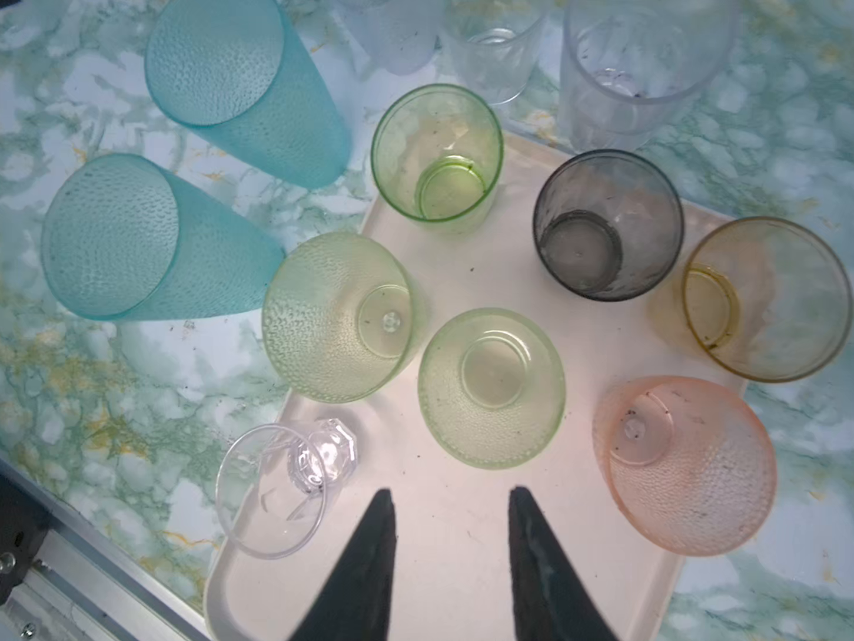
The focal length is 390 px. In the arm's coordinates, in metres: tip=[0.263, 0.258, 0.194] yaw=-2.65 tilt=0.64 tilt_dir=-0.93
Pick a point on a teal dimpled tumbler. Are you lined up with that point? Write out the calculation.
Teal dimpled tumbler: at (149, 253)
Spot straight below the gripper: (474, 406)
Offset right in the image ~ -0.153 m
Offset up in the image ~ 0.081 m
Image right, in the arm's axes = (cos(yaw), sin(yaw)) = (cos(-2.65), sin(-2.65)) = (-0.882, -0.472)
Image up, in the arm's axes = (-sin(yaw), cos(yaw)) = (0.472, -0.882)
Move = offset right * image right + offset up * image up = -0.153 * (-0.882, -0.472) + 0.081 * (0.472, -0.882) = (0.173, 0.001) m
Goal = tip + move = (0.263, 0.258) + (0.173, 0.001) = (0.436, 0.259) m
Length of the move = sqrt(0.173**2 + 0.001**2) = 0.173 m
Lined up (within 0.02 m)? 0.173 >= 0.02, so no
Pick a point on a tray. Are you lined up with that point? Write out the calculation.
Tray: at (451, 604)
Spot straight below the gripper: (474, 406)
Offset right in the image ~ -0.019 m
Offset up in the image ~ -0.118 m
Image right, in the arm's axes = (cos(yaw), sin(yaw)) = (cos(-2.65), sin(-2.65)) = (-0.882, -0.472)
Image up, in the arm's axes = (-sin(yaw), cos(yaw)) = (0.472, -0.882)
Move = offset right * image right + offset up * image up = -0.019 * (-0.882, -0.472) + (-0.118) * (0.472, -0.882) = (-0.039, 0.113) m
Goal = tip + move = (0.263, 0.258) + (-0.039, 0.113) = (0.224, 0.371) m
Length of the move = sqrt((-0.039)**2 + 0.113**2) = 0.120 m
Lined up (within 0.02 m)? 0.120 >= 0.02, so no
